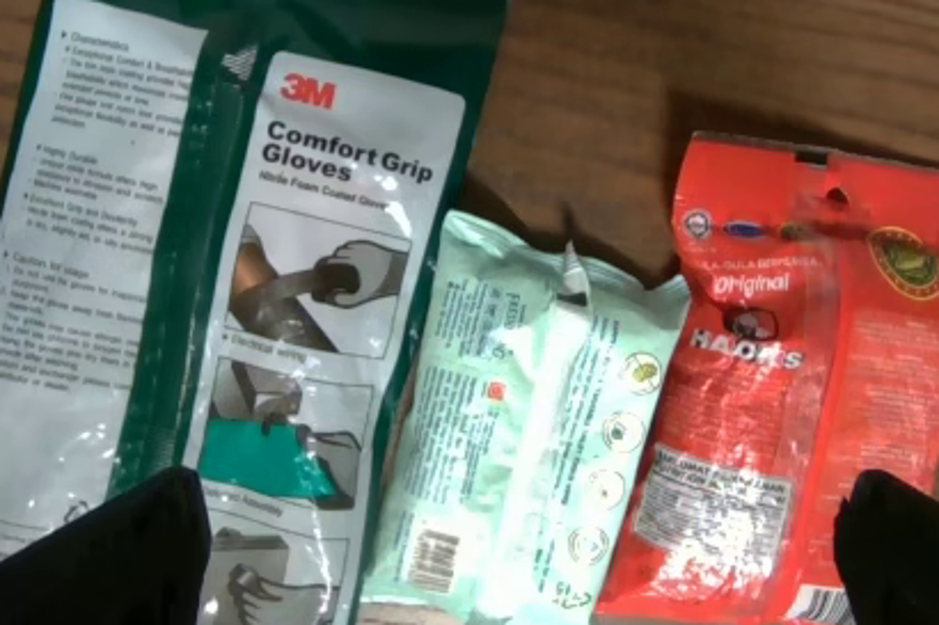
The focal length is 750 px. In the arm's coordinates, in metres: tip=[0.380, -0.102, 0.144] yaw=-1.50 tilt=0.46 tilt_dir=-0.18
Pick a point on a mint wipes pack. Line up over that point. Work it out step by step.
Mint wipes pack: pixel (550, 335)
Where the gripper would land: (463, 356)
Gap right in the picture ≈ 0.026 m
Gap up in the picture ≈ 0.006 m
Picture right, in the arm's axes = (cos(yaw), sin(yaw)) = (cos(-1.50), sin(-1.50)) = (0.071, -0.997)
Picture up, in the arm's axes = (-sin(yaw), cos(yaw)) = (0.997, 0.071)
Move = gap right * picture right + gap up * picture up = 0.026 * (0.071, -0.997) + 0.006 * (0.997, 0.071) = (0.008, -0.025) m
Target = tip + move = (0.380, -0.102) + (0.008, -0.025) = (0.388, -0.127) m
Length of the move = sqrt(0.008^2 + (-0.025)^2) = 0.026 m
Lined up before the move (within 0.02 m)? 0.026 >= 0.02, so no
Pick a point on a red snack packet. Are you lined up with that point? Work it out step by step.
Red snack packet: pixel (830, 239)
Where the gripper would land: (463, 356)
Gap right in the picture ≈ 0.114 m
Gap up in the picture ≈ 0.035 m
Picture right, in the arm's axes = (cos(yaw), sin(yaw)) = (cos(-1.50), sin(-1.50)) = (0.071, -0.997)
Picture up, in the arm's axes = (-sin(yaw), cos(yaw)) = (0.997, 0.071)
Move = gap right * picture right + gap up * picture up = 0.114 * (0.071, -0.997) + 0.035 * (0.997, 0.071) = (0.043, -0.111) m
Target = tip + move = (0.380, -0.102) + (0.043, -0.111) = (0.423, -0.213) m
Length of the move = sqrt(0.043^2 + (-0.111)^2) = 0.119 m
Lined up (within 0.02 m)? 0.119 >= 0.02, so no
